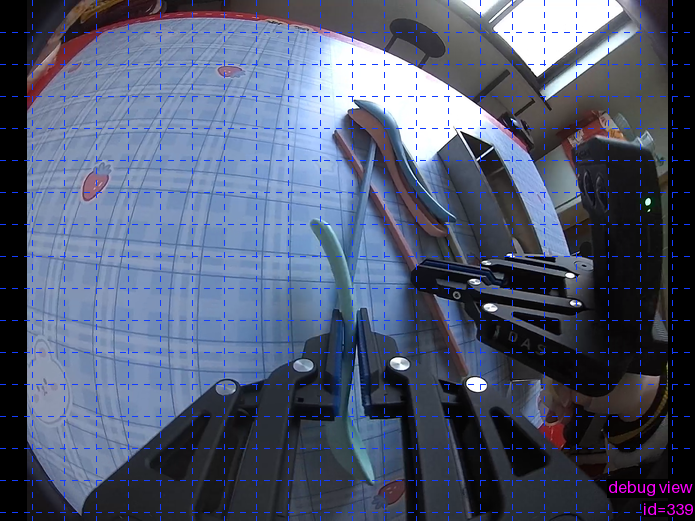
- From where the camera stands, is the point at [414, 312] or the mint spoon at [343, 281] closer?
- The mint spoon at [343, 281]
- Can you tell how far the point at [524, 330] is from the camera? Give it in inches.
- About 3.3in
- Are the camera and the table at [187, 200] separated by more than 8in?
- No
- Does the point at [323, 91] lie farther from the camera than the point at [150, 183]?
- Yes
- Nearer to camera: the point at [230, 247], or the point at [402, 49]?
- The point at [230, 247]
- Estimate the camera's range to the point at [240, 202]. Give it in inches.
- About 5.4in
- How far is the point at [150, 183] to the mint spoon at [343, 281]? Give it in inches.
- About 5.3in
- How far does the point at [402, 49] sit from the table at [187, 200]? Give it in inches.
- About 47.5in
